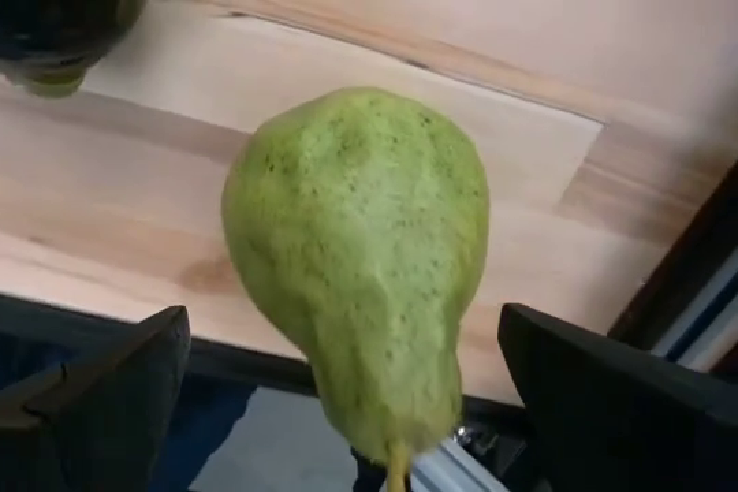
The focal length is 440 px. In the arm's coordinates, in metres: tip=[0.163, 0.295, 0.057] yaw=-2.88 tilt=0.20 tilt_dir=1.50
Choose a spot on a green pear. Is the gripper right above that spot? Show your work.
Green pear: pixel (362, 267)
Where the gripper would land: (352, 320)
Gap right in the picture: about 0.001 m
Gap up in the picture: about 0.019 m
Picture right, in the arm's axes = (cos(yaw), sin(yaw)) = (cos(-2.88), sin(-2.88)) = (-0.966, -0.259)
Picture up, in the arm's axes = (-sin(yaw), cos(yaw)) = (0.259, -0.966)
Move = gap right * picture right + gap up * picture up = 0.001 * (-0.966, -0.259) + 0.019 * (0.259, -0.966) = (0.004, -0.019) m
Target = tip + move = (0.163, 0.295) + (0.004, -0.019) = (0.167, 0.276) m
Length of the move = sqrt(0.004^2 + (-0.019)^2) = 0.019 m
Lined up (within 0.02 m)? 0.019 < 0.02, so yes
